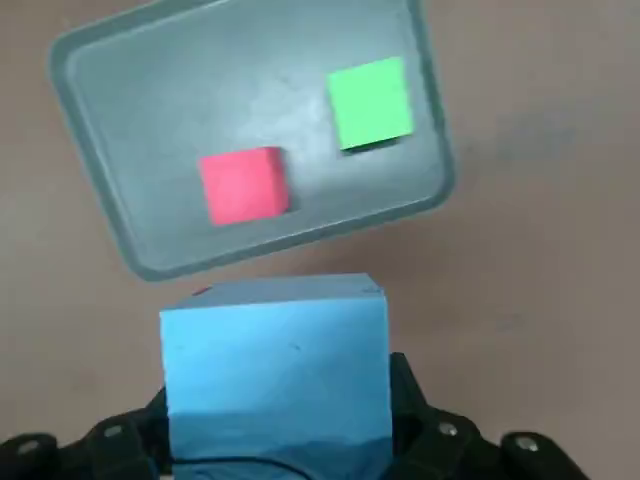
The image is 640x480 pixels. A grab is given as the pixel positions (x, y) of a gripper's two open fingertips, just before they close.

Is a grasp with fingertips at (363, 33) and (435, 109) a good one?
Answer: No

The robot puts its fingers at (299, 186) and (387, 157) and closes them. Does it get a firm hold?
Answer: No

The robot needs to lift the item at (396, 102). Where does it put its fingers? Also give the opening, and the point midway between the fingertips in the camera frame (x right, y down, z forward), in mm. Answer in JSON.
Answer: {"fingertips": [[322, 118], [414, 97]], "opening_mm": 81, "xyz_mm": [39, -119, 337]}

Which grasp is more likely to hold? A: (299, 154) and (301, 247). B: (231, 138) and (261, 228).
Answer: B

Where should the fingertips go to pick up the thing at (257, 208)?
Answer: [[238, 143], [258, 223]]

